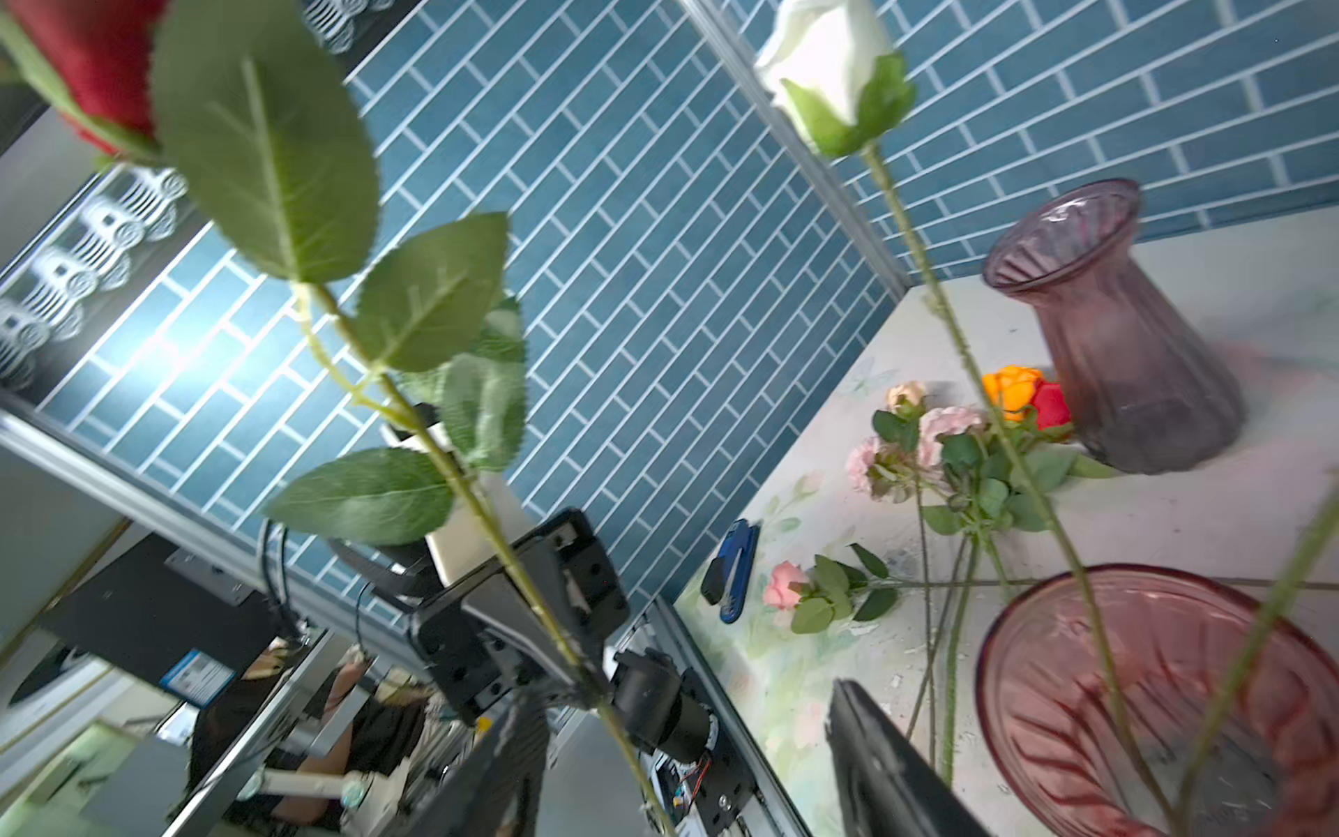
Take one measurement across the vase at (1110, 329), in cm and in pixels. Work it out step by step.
Physical size ≈ 22.9 cm
Edge pixels: (1047, 204), (1181, 469)
Apparent size = √((1181 − 1047)² + (469 − 204)²) = 297 px
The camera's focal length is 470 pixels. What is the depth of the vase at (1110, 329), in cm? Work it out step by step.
Distance = focal length × physical size ÷ apparent size = 470 × 22.9 ÷ 297 = 36.2 cm
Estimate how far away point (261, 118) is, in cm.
8.4
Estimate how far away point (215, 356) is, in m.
0.624
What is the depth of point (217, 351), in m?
0.624
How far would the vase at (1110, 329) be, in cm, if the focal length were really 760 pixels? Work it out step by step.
Distance = focal length × physical size ÷ apparent size = 760 × 22.9 ÷ 297 = 58.6 cm
